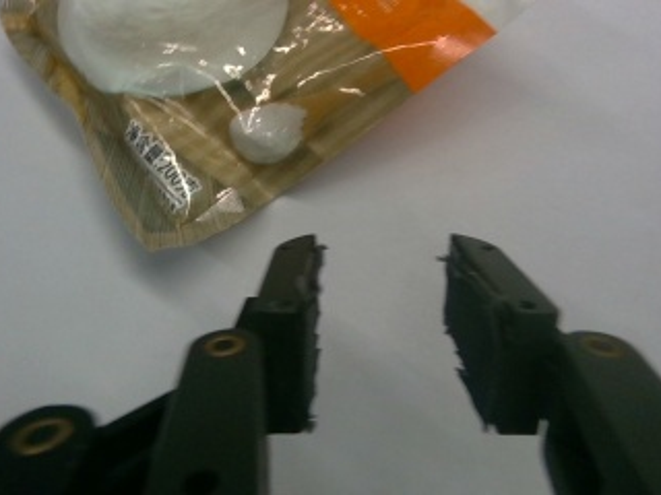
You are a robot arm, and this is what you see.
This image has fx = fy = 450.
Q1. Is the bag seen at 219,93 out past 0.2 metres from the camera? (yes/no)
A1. no

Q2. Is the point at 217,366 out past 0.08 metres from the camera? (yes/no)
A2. no

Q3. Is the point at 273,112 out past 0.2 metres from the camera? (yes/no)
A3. no

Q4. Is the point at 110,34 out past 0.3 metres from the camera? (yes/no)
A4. no

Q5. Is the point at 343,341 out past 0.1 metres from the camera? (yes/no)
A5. yes

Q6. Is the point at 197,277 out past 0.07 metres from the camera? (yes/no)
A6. yes

